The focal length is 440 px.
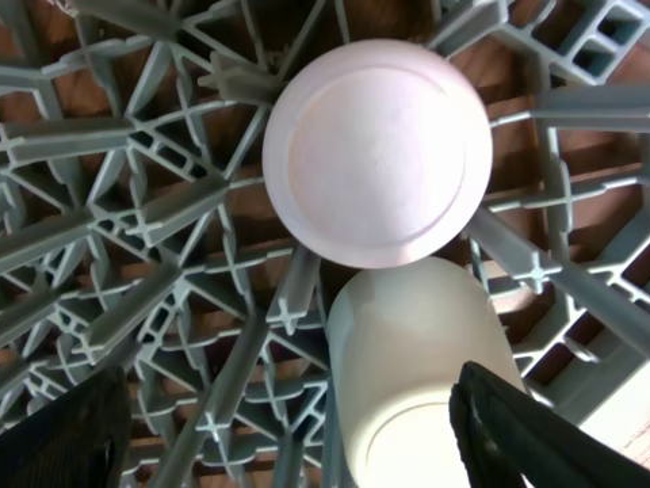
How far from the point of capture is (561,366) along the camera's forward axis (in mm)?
232

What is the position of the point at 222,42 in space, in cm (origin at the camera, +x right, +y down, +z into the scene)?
(-4.6, -9.1, 19.3)

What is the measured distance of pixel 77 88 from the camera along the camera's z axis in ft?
0.668

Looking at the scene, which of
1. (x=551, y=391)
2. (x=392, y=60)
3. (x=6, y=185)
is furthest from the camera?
(x=551, y=391)

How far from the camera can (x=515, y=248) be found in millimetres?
154

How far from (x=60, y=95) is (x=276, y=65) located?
0.110 meters

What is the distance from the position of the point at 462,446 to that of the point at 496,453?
0.013 meters

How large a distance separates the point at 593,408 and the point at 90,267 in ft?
0.845

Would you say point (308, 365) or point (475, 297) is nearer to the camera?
point (475, 297)

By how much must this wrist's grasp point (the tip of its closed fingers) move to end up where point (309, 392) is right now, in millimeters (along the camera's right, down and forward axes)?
(0, 45, 141)

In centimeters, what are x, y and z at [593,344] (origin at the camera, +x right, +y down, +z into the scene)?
(13.0, 4.9, 22.5)

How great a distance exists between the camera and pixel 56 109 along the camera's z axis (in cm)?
20.4

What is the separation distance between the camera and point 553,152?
195mm

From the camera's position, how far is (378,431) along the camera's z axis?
138 mm

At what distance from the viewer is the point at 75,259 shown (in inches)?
8.79

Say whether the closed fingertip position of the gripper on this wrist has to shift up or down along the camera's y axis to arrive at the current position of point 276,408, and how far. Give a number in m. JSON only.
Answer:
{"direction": "down", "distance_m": 0.053}

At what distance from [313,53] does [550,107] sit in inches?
3.91

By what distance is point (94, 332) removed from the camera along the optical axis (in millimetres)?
151

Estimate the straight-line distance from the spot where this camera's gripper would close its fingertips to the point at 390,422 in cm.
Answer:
5.4

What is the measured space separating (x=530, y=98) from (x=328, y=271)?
0.117 meters

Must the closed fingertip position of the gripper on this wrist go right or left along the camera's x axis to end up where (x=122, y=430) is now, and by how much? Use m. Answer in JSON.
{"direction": "left", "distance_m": 0.034}

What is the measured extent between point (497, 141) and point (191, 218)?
0.460ft

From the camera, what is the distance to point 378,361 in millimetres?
150

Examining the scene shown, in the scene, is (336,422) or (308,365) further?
(308,365)

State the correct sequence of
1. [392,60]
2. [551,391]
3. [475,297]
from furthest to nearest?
1. [551,391]
2. [475,297]
3. [392,60]

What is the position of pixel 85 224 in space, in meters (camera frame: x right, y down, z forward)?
(-0.120, -0.010, 0.210)

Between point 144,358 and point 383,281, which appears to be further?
point 144,358
